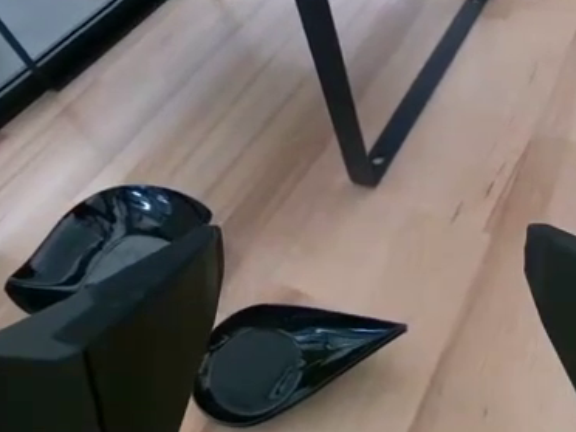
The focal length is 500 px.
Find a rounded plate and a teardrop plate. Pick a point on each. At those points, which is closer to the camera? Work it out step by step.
Rounded plate: pixel (107, 245), depth ≈ 27.2 cm
Teardrop plate: pixel (291, 361), depth ≈ 21.8 cm
Compare the depths: 21.8 < 27.2
Closer: teardrop plate
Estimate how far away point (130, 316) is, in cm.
6.7
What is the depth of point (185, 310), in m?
0.085
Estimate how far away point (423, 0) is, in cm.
40.3
